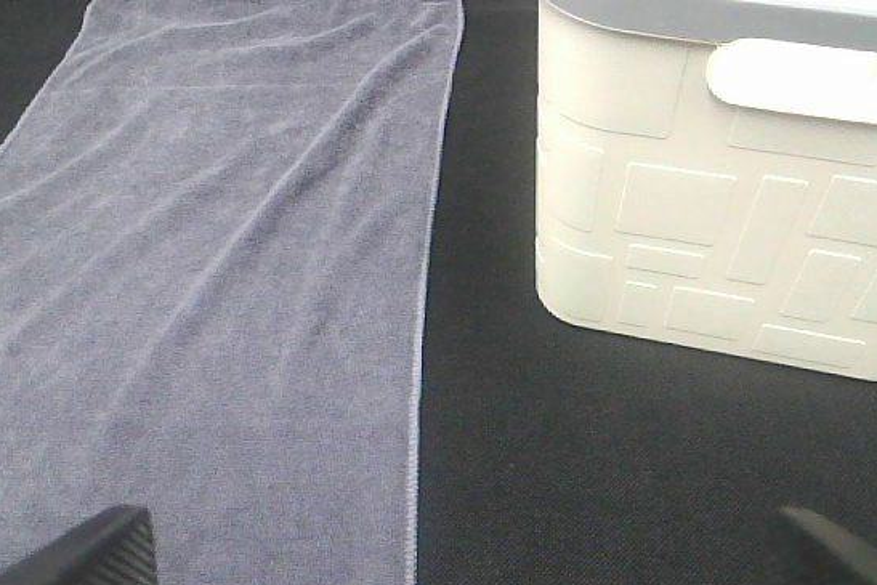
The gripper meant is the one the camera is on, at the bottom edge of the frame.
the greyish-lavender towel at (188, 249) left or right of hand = left
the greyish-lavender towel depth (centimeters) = 49
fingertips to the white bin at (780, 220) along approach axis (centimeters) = 25
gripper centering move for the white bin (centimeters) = right: 15 / up: 0
